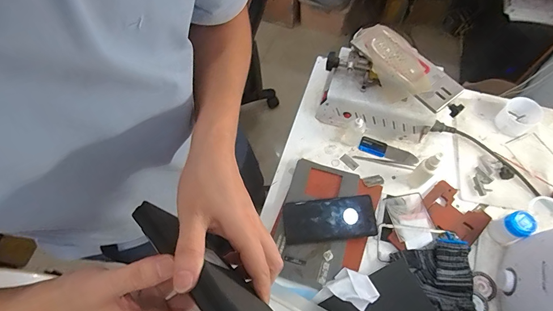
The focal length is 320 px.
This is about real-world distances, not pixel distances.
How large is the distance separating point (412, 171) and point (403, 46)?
0.24 m

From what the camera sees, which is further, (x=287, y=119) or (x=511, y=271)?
(x=287, y=119)

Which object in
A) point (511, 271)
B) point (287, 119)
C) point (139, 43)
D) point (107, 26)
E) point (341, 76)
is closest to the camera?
point (107, 26)

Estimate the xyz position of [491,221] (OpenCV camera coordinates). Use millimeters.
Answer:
(394, 121, 587)

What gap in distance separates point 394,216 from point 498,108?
13.16 inches

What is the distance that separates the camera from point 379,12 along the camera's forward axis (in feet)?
5.60

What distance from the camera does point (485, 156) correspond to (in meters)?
0.64

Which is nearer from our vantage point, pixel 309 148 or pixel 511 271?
pixel 511 271

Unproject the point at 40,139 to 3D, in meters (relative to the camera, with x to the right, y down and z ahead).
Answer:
(-0.179, -0.012, 0.243)

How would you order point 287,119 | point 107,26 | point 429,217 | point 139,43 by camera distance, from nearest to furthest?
point 107,26 < point 139,43 < point 429,217 < point 287,119

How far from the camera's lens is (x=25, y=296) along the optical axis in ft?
0.88

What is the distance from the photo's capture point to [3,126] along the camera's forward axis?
0.22 meters

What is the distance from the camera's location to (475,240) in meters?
0.58

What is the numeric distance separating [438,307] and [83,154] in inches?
21.40

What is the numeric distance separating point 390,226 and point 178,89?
456 mm

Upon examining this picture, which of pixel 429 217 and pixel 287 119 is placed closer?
pixel 429 217

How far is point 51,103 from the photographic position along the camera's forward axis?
0.23m

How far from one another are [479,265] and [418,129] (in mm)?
265

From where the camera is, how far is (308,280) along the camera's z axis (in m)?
0.56

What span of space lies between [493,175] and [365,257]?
29.8 cm

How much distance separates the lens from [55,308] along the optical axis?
0.26 m

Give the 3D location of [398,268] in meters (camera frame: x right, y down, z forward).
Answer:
(0.207, 0.192, 0.546)

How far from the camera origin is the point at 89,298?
253 mm
